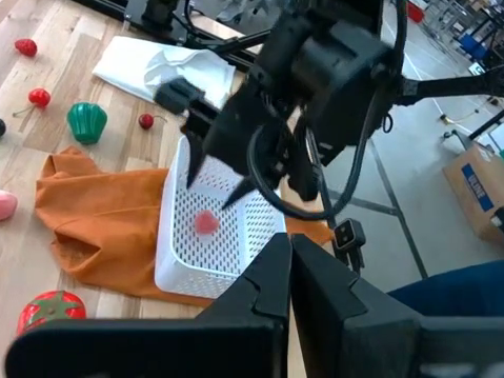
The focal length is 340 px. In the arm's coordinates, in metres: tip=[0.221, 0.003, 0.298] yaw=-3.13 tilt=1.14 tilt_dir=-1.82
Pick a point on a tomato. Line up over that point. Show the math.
Tomato: at (55, 304)
Going straight down, the gripper lands: below the picture
Gap right in the picture: about -0.079 m
Gap up in the picture: about 0.068 m
Picture right, in the arm's axes = (cos(yaw), sin(yaw)) = (cos(-3.13), sin(-3.13)) = (-1.000, -0.012)
Picture up, in the arm's axes = (-sin(yaw), cos(yaw)) = (0.012, -1.000)
Move = gap right * picture right + gap up * picture up = -0.079 * (-1.000, -0.012) + 0.068 * (0.012, -1.000) = (0.080, -0.067) m
Goal = tip + move = (0.221, 0.003) + (0.080, -0.067) = (0.301, -0.064) m
Length of the move = sqrt(0.080^2 + (-0.067)^2) = 0.104 m
Already lined up (within 0.02 m)? 0.104 >= 0.02, so no
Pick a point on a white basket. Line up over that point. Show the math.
White basket: at (202, 274)
Going straight down, the gripper lands: below the picture
Gap right in the picture: about 0.041 m
Gap up in the picture: about 0.111 m
Picture right, in the arm's axes = (cos(yaw), sin(yaw)) = (cos(-3.13), sin(-3.13)) = (-1.000, -0.012)
Picture up, in the arm's axes = (-sin(yaw), cos(yaw)) = (0.012, -1.000)
Move = gap right * picture right + gap up * picture up = 0.041 * (-1.000, -0.012) + 0.111 * (0.012, -1.000) = (-0.040, -0.111) m
Goal = tip + move = (0.221, 0.003) + (-0.040, -0.111) = (0.181, -0.108) m
Length of the move = sqrt((-0.040)^2 + (-0.111)^2) = 0.118 m
Already lined up (within 0.02 m)? 0.118 >= 0.02, so no
